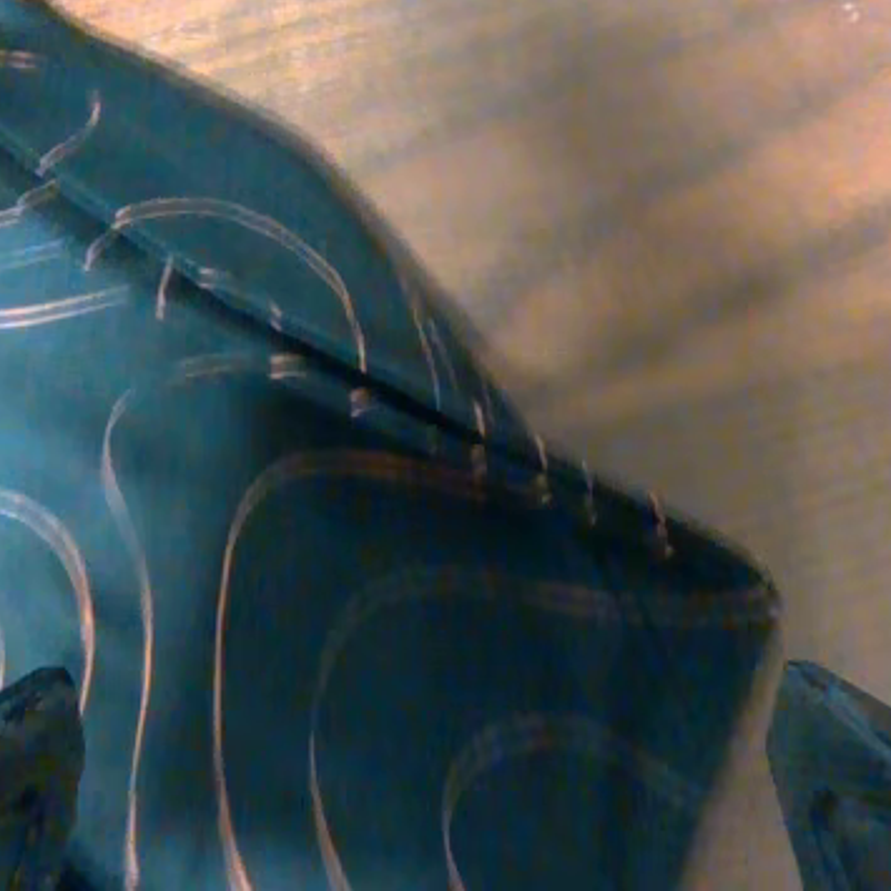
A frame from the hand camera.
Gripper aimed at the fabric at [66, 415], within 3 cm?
no

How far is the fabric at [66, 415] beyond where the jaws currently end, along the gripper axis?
5.3 cm

